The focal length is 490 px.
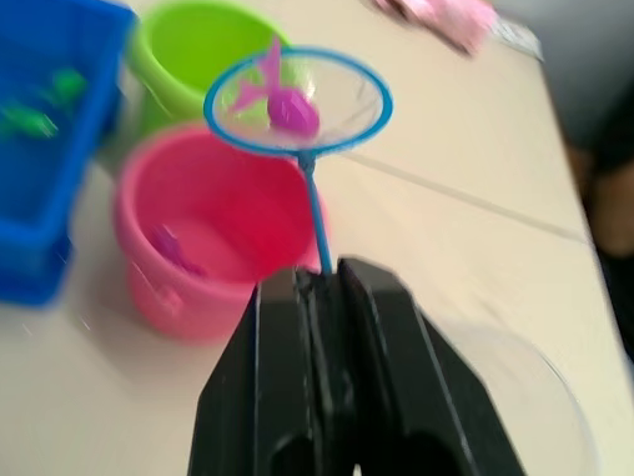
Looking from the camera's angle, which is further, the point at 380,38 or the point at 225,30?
the point at 380,38

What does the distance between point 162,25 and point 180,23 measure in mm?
15

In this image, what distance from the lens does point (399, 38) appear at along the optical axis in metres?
0.621

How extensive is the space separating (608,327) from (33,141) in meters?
0.508

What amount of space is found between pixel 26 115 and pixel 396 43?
1.458ft

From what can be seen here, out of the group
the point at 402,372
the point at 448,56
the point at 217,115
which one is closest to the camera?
the point at 402,372

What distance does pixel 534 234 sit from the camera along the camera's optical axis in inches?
19.61

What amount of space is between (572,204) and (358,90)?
1.400ft

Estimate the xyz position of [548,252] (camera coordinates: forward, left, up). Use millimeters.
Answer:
(492, -227, -15)

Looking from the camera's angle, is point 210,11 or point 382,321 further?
point 210,11

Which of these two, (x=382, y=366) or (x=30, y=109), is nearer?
(x=382, y=366)

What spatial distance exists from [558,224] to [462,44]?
27.4 centimetres

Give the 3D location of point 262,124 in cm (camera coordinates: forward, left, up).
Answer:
(21.3, 2.4, 4.9)

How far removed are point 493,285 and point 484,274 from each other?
12mm

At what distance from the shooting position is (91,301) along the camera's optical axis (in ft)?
0.951

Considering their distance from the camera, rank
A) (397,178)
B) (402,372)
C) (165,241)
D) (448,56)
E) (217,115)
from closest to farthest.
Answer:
(402,372)
(217,115)
(165,241)
(397,178)
(448,56)

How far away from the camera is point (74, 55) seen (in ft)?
1.083

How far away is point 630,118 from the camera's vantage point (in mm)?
843

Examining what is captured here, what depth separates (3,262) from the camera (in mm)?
236

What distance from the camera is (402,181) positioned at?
0.459m

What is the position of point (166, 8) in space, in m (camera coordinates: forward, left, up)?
(0.304, 0.095, 0.145)

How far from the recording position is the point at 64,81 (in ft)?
1.079

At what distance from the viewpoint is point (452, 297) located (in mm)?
407
